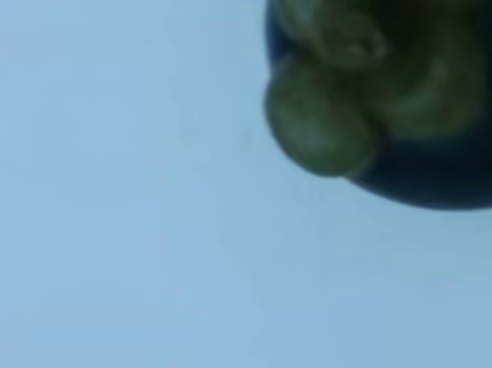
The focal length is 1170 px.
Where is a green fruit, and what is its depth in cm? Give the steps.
Pixel: (323, 127)
Endpoints: (272, 77), (364, 169)
Apparent span = √((364 − 272)² + (169 − 77)²) = 130 px
Actual span ≈ 2.1 cm
Depth = focal length × actual span / apparent span = 1170 × 2.1 / 130 = 18.9 cm
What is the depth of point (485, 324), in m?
0.252
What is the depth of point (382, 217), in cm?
25.1
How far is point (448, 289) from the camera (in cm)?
25.2
